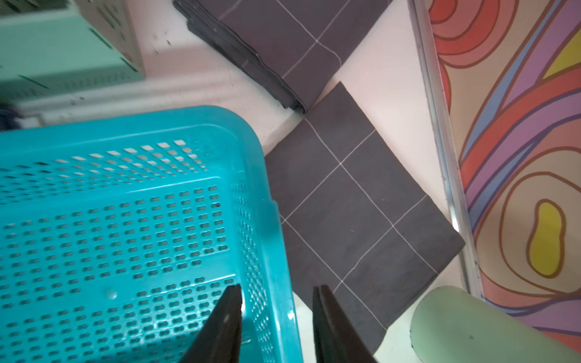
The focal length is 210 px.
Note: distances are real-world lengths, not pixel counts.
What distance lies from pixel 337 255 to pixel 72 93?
334 mm

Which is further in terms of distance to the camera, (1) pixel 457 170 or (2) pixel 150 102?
(1) pixel 457 170

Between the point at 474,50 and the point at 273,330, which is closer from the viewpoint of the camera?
the point at 273,330

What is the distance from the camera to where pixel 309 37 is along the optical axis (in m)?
0.240

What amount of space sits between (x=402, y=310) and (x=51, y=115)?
1.491 ft

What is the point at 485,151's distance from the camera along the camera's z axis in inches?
11.96

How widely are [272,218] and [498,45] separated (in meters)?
0.340

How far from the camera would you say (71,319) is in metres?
0.194

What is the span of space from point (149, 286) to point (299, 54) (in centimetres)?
28.6

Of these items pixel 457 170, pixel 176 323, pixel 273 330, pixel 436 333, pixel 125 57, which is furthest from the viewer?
pixel 457 170

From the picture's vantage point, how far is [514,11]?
23.5 centimetres

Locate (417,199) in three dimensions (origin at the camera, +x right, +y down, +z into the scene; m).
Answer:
(0.165, 0.021, 0.272)

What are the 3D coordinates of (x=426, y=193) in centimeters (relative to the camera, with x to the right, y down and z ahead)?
(17.6, 1.4, 27.2)

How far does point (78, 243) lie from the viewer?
196 mm

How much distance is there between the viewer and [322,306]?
80 millimetres

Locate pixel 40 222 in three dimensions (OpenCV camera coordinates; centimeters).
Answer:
(-24.0, 3.7, 18.9)

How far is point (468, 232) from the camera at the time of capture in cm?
32.7

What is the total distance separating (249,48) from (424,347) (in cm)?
39.1

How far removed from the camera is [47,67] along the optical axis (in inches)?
6.76

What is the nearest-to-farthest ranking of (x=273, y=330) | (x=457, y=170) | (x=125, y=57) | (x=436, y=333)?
(x=273, y=330) < (x=125, y=57) < (x=436, y=333) < (x=457, y=170)

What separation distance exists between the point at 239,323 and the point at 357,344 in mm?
52

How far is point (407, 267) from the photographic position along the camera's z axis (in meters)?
0.273
